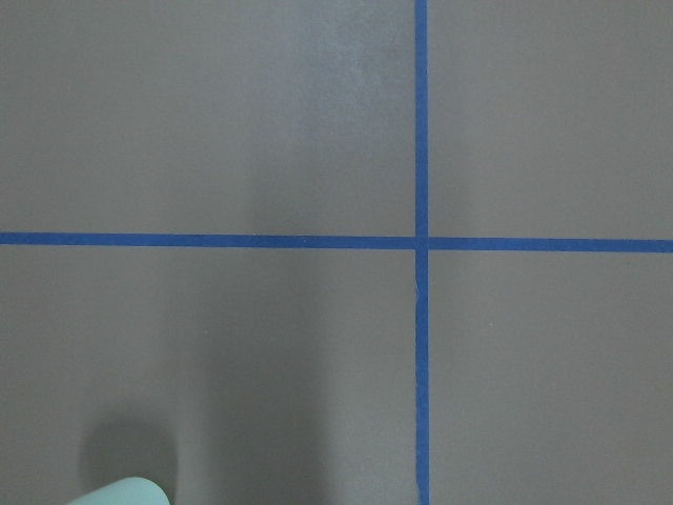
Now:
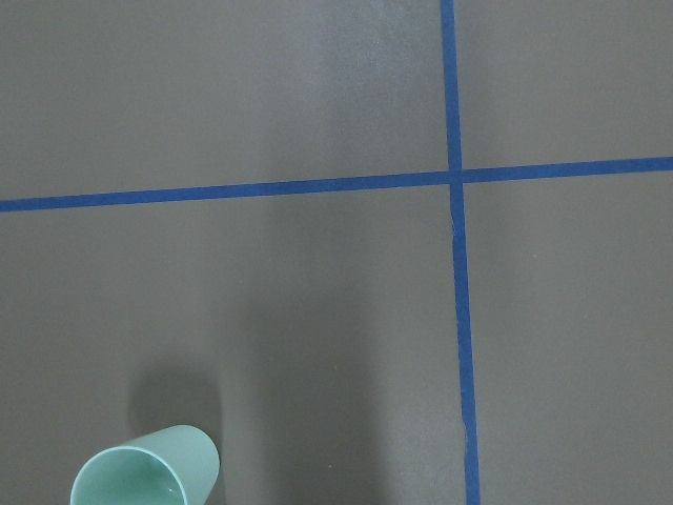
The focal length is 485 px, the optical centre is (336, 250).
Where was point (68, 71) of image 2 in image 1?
[42, 106]
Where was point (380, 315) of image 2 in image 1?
[341, 373]
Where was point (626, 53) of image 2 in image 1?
[583, 139]
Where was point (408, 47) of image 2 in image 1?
[383, 115]
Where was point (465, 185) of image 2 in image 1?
[430, 252]
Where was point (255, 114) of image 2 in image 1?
[230, 166]
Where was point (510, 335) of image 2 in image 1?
[465, 399]
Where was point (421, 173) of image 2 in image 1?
[389, 236]
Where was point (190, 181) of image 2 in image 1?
[160, 228]
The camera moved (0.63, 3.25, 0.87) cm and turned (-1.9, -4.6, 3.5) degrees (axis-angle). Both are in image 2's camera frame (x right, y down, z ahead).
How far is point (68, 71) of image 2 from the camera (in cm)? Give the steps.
Match in image 1: (42, 106)
Lens distortion: small
Corrected for the turn = (42, 106) rotated by (1.9, 4.6, -3.5) degrees = (82, 112)
Disparity in y = 112 − 71 = 41 px
Pixels from centre = 112 − 250 = -138 px
Depth = (focal length × move down − pixels from centre × move ahead) / disparity = (485 × 3.25 − (-138) × 0.87) / 41 = (1576.25 − (-120.06)) / 41 = 1696.31 / 41 = 41.4 cm
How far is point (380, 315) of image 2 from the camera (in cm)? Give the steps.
Match in image 1: (341, 373)
Lens distortion: small
Corrected for the turn = (341, 373) rotated by (1.9, 4.6, -3.5) degrees = (387, 355)
Disparity in y = 355 − 315 = 40 px
Pixels from centre = 355 − 250 = 105 px
Depth = (focal length × move down − pixels from centre × move ahead) / disparity = (485 × 3.25 − 105 × 0.87) / 40 = (1576.25 − 91.35) / 40 = 1484.9 / 40 = 37.1 cm
